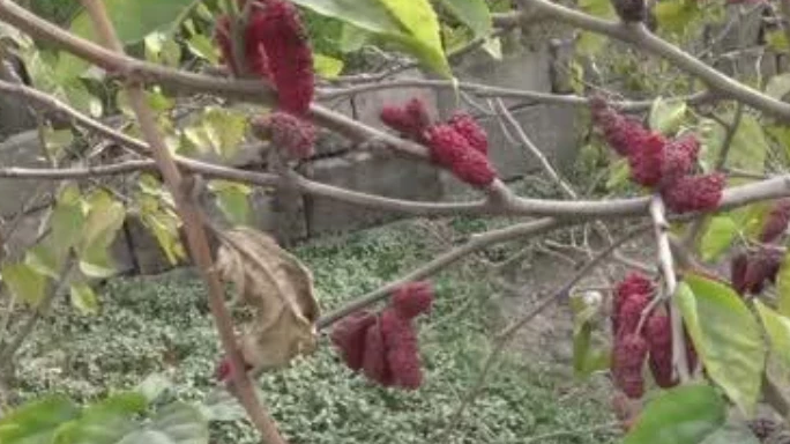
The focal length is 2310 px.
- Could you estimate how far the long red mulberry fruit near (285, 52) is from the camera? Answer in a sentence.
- The estimated depth of the long red mulberry fruit near (285, 52) from the camera is 618 mm.
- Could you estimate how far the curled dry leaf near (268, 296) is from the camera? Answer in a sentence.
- The estimated depth of the curled dry leaf near (268, 296) from the camera is 619 mm.
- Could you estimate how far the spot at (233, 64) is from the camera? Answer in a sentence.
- The estimated depth of the spot at (233, 64) from the camera is 630 mm.
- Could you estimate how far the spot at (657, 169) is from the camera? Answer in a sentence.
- The estimated depth of the spot at (657, 169) from the camera is 699 mm.
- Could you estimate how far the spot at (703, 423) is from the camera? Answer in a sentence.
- The estimated depth of the spot at (703, 423) from the camera is 601 mm.
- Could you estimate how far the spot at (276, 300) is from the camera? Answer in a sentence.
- The estimated depth of the spot at (276, 300) from the camera is 619 mm.
